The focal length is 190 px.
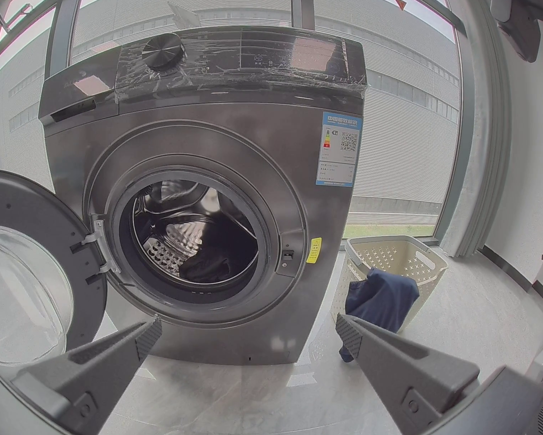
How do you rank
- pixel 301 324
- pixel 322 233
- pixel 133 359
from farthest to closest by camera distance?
pixel 301 324 > pixel 322 233 > pixel 133 359

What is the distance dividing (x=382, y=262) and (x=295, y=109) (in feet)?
2.50

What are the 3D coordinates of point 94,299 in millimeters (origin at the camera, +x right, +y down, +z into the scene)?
(-362, 170, 257)

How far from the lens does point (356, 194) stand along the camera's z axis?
3.957ft

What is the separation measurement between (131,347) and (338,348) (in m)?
0.76

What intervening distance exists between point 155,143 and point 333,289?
940mm

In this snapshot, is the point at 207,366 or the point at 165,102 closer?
the point at 165,102

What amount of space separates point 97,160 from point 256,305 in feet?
1.40

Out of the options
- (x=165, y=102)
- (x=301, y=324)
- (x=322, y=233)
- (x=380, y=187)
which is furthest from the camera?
(x=380, y=187)

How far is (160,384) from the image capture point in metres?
0.39

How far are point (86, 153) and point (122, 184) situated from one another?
0.09 m

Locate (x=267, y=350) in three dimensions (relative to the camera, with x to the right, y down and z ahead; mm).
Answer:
(-1, 382, 465)

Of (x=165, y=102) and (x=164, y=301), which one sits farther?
(x=164, y=301)

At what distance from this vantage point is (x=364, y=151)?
1102 millimetres

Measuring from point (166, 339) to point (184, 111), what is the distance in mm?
566

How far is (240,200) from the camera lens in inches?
11.32

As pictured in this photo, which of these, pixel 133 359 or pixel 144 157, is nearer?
pixel 133 359

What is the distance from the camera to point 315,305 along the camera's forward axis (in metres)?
0.40

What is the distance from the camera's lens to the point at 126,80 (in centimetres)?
18.1

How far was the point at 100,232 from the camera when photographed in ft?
0.91

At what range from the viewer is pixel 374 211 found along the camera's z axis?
127.5cm

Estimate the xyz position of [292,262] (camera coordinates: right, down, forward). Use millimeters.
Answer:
(42, 85, 349)

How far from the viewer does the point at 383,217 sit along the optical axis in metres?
1.31
